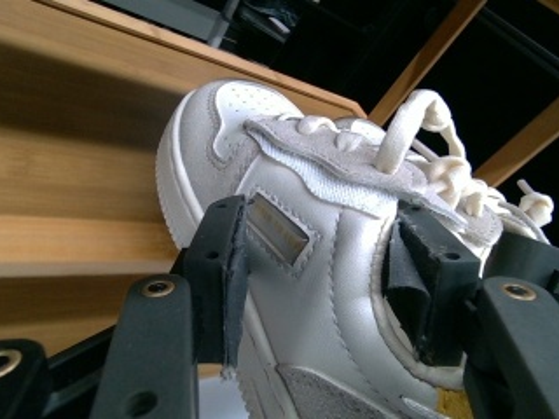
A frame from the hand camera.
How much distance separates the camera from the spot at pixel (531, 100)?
1.015 meters
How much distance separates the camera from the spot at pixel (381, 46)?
1.422 meters
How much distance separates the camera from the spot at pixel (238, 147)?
0.124 meters
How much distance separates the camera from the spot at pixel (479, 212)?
0.142 meters
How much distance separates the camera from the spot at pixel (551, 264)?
0.137 meters
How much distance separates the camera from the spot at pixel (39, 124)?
0.182 meters
